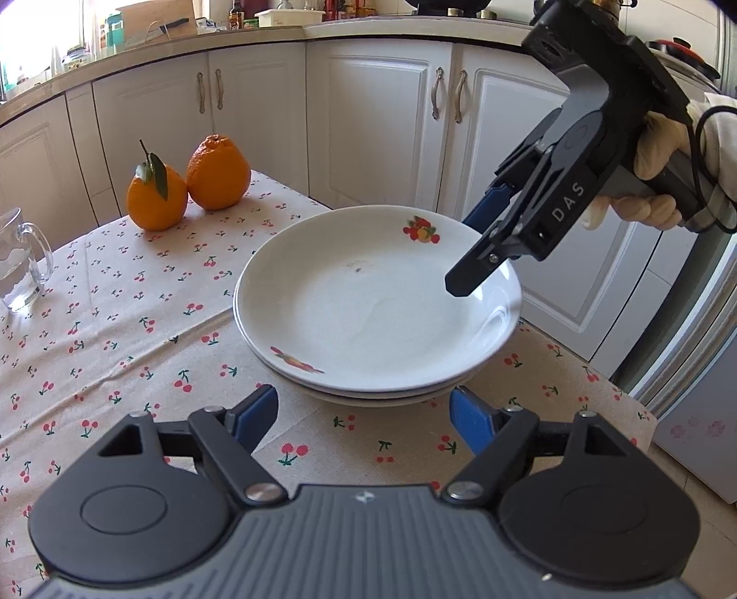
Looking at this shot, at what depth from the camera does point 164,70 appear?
0.703 m

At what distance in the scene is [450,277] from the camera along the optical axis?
184 mm

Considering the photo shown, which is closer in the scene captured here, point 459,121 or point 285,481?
point 285,481

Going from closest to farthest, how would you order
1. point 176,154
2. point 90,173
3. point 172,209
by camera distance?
point 172,209 → point 90,173 → point 176,154

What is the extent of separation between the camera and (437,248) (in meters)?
0.249

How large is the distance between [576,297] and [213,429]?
86.9cm

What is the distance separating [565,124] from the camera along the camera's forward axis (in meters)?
0.150

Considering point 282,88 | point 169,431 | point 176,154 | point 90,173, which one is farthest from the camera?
point 282,88

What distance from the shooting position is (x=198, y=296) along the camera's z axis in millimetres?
265

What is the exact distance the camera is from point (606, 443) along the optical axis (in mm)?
71

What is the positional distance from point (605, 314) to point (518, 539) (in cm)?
85.3

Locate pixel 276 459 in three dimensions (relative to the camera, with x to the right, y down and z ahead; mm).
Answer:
(-48, 81, 169)

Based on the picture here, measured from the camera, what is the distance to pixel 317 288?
0.229 meters

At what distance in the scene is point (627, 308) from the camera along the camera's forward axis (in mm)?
633

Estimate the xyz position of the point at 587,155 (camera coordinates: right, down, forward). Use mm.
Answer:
(99, -68, 117)

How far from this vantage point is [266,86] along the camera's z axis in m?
0.972

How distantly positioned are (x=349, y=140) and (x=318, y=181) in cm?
27.7

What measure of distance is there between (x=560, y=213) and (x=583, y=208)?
12mm

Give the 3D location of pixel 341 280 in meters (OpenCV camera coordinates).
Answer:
(-0.016, -0.020, 0.238)

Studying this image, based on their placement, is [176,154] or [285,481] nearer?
[285,481]

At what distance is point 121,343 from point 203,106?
0.994 metres

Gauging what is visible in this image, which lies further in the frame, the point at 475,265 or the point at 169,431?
the point at 475,265

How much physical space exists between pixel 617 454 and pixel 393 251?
212 mm
